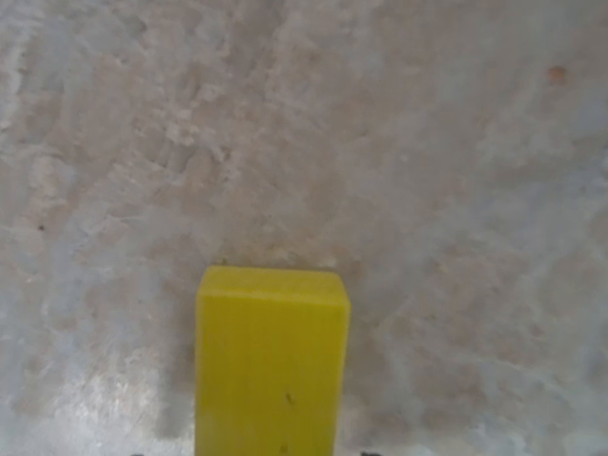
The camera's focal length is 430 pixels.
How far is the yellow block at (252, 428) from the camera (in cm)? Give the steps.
Physical span: about 2.8 cm
Edges: (195, 427), (335, 430)
Span in pixels = sqrt((335 - 195)^2 + (430 - 427)^2) = 140 px
Distance = focal length * physical span / span in pixels = 430 * 2.8 / 140 = 8.6 cm
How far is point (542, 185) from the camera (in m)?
0.088
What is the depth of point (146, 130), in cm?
8.9
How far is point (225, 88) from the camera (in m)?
0.086
